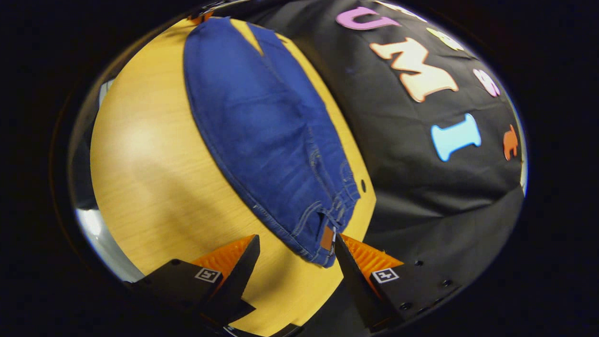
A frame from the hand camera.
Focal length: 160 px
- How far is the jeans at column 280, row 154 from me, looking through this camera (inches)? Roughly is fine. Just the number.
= 10
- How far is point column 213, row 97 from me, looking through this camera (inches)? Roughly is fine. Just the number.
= 7
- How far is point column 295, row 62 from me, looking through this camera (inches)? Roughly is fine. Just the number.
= 16
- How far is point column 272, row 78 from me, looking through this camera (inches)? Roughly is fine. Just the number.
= 11
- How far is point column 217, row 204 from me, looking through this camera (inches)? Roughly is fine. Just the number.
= 6
